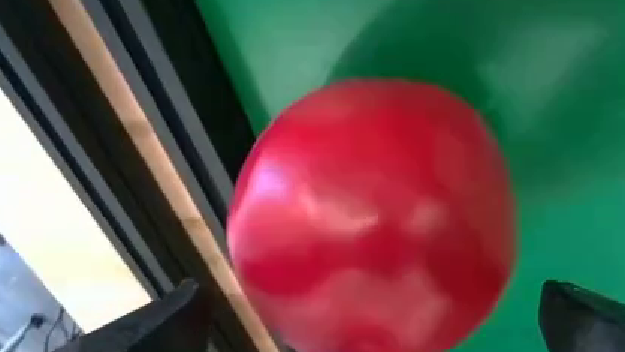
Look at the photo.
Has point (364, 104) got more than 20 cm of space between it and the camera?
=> No
